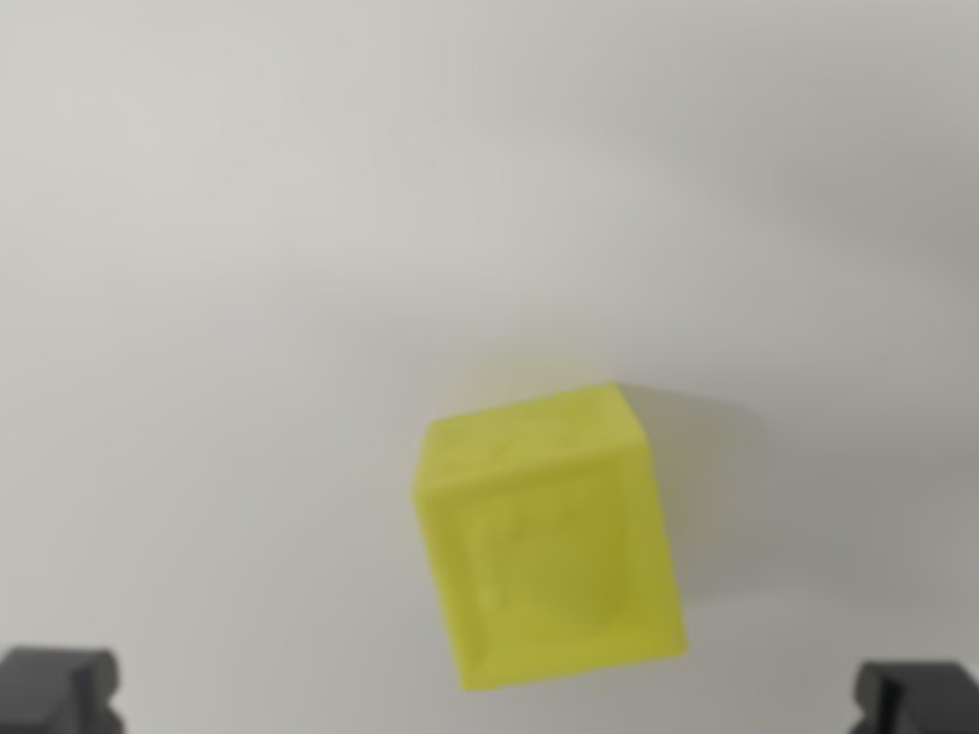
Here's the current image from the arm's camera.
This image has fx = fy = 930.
[INFO] the yellow cube at (536, 492) physical width: 5cm
